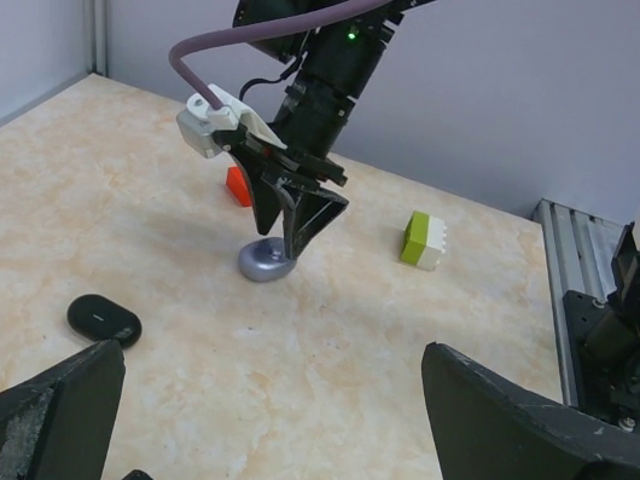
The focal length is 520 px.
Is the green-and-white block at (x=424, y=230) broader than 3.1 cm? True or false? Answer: true
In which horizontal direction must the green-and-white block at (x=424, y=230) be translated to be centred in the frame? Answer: left
